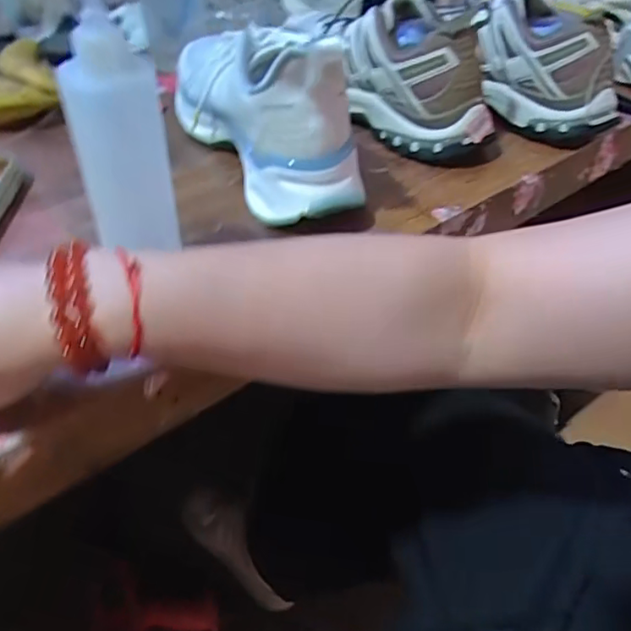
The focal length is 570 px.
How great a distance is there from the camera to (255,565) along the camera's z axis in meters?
0.897

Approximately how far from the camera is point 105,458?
0.327 metres

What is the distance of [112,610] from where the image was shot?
2.804 ft

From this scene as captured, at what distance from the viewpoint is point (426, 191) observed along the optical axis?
1.559ft

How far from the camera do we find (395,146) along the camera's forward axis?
524mm

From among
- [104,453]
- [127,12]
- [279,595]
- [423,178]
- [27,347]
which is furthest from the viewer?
[279,595]

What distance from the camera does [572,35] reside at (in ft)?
1.671

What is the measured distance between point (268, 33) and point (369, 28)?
12.1 centimetres

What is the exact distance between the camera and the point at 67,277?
25.5cm

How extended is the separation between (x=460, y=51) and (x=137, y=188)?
30.9cm

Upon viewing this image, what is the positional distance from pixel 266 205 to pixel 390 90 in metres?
0.175

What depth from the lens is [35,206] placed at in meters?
0.441

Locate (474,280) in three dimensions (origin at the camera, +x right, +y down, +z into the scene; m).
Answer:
(0.083, -0.018, 0.297)

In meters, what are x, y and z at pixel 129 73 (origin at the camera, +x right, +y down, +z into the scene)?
(-0.093, -0.122, 0.284)

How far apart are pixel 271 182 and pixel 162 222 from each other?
0.338 ft

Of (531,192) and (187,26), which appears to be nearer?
(531,192)

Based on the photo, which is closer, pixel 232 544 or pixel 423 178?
pixel 423 178

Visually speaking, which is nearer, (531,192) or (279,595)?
(531,192)

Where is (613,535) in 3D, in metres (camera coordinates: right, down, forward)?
(0.224, 0.166, 0.426)

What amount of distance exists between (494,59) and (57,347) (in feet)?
1.623

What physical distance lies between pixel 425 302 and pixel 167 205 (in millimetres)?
159

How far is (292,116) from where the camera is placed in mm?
381

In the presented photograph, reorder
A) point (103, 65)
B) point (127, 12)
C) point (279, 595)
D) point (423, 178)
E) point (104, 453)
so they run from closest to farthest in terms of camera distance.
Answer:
point (103, 65) < point (104, 453) < point (423, 178) < point (127, 12) < point (279, 595)
